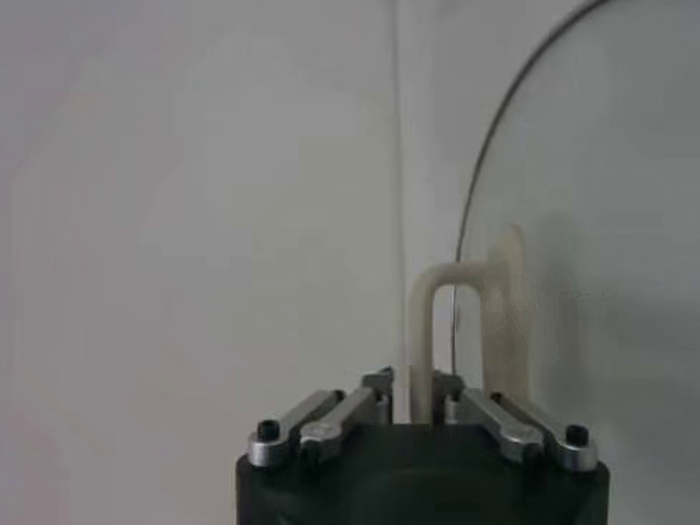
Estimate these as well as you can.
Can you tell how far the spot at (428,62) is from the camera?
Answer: 402mm
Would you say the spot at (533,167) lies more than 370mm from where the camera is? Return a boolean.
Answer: False
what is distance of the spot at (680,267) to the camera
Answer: 148mm
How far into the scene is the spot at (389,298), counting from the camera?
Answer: 522mm
